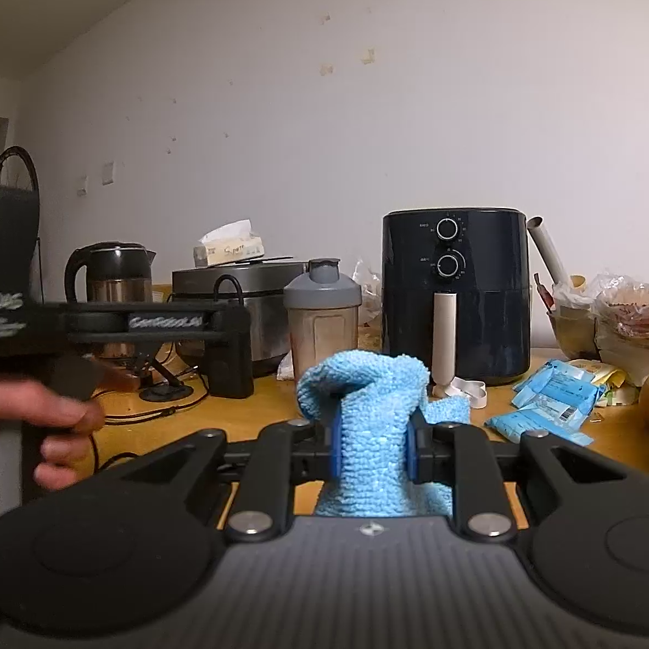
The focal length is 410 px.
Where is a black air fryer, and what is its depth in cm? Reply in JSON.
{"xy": [470, 253], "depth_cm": 62.6}
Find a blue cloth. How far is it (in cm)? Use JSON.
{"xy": [376, 390], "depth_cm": 12.4}
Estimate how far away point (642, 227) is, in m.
0.909
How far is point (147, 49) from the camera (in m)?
1.350
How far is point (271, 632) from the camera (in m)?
0.034
